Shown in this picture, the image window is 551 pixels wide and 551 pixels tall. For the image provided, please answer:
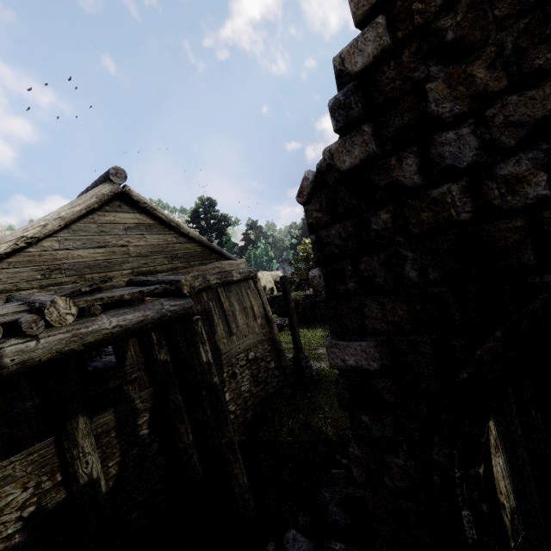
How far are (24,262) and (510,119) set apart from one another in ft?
25.7

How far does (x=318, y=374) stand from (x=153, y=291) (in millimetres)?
9427

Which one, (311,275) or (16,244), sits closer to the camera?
(311,275)

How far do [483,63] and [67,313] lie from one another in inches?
222

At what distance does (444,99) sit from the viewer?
2.20 metres

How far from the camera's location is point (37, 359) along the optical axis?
382 cm

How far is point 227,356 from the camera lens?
908 centimetres

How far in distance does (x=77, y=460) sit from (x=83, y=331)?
3008mm

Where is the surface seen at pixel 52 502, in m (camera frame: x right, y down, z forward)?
(-4.18, 4.24, 5.15)

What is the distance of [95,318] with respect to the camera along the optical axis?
15.0 feet

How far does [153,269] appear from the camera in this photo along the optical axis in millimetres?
7914

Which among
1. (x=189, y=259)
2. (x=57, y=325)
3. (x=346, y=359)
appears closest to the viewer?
(x=346, y=359)

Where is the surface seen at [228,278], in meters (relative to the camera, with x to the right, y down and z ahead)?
(-1.66, 0.11, 9.77)

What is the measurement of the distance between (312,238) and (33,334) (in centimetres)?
404

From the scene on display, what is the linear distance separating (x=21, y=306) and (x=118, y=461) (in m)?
4.00

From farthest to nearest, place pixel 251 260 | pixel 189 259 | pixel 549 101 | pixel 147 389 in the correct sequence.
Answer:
pixel 251 260 → pixel 189 259 → pixel 147 389 → pixel 549 101

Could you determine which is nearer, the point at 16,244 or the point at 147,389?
the point at 16,244

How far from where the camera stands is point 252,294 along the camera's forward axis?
10688 millimetres

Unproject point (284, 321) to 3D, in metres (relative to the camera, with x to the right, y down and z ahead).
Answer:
(0.73, 3.72, 22.23)

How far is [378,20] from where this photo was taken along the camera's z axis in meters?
2.46

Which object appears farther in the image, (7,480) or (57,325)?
(7,480)

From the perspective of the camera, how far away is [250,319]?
33.7 ft

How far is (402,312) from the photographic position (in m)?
2.62
